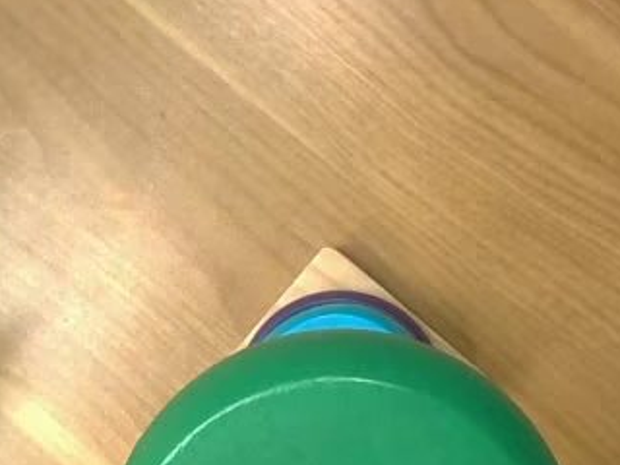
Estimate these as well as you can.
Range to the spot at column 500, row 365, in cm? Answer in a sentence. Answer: It's 30.8 centimeters away.
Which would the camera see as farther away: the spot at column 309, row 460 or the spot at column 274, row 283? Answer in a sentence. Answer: That would be the spot at column 274, row 283.
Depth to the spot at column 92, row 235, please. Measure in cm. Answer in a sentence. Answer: It's roughly 32.3 centimeters from the lens.
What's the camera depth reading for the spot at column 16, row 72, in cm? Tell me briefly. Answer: Close to 33.3 centimeters.
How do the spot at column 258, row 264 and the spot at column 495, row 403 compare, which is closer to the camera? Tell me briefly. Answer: Going with the spot at column 495, row 403.
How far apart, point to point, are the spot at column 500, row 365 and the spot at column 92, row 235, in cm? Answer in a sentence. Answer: The distance is about 18.0 centimeters.
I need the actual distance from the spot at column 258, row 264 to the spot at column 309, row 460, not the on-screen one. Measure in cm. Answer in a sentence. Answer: They're about 23.9 centimeters apart.
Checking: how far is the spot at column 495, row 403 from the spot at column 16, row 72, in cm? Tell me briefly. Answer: Around 30.1 centimeters.
